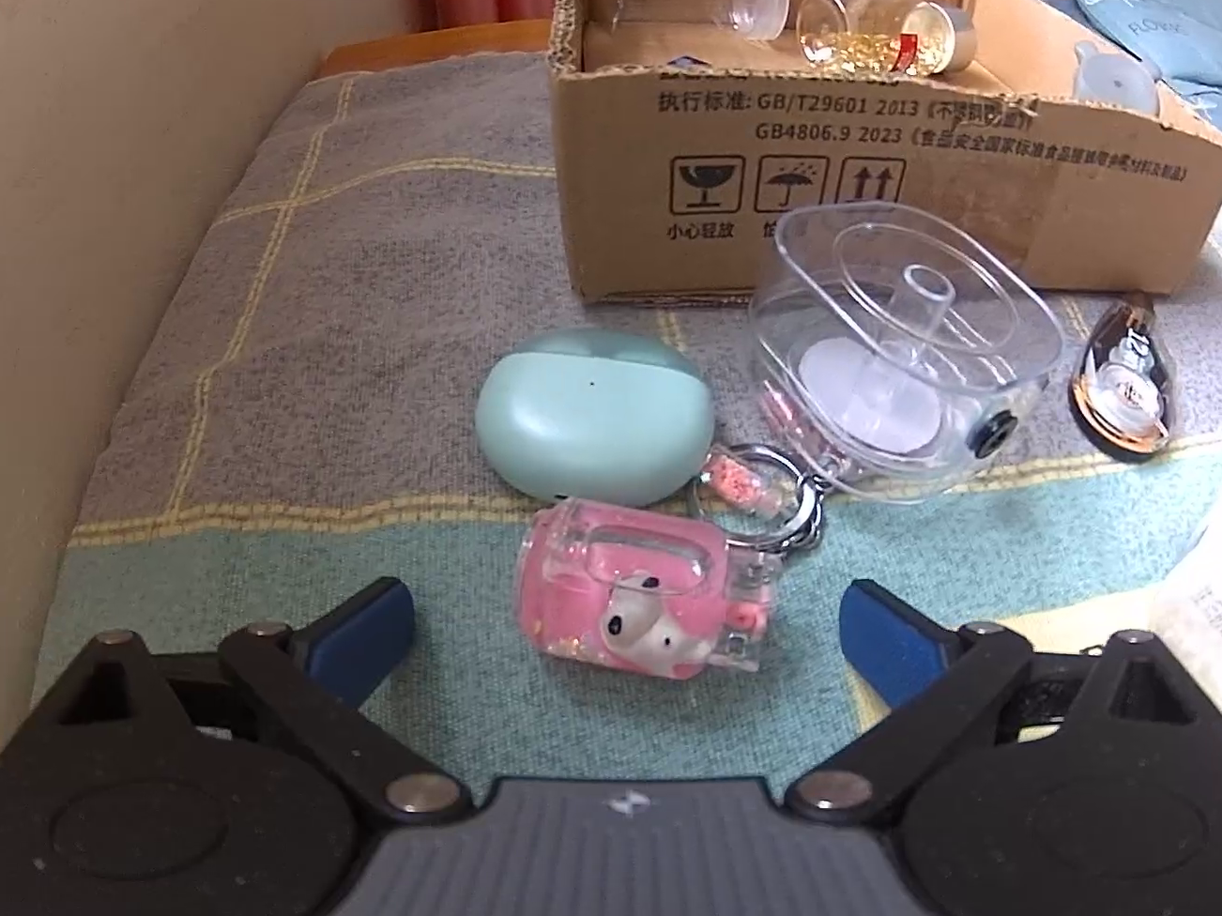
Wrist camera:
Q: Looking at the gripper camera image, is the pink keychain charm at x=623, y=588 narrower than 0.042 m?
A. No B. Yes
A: B
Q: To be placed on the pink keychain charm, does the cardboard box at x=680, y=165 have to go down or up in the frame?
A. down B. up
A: A
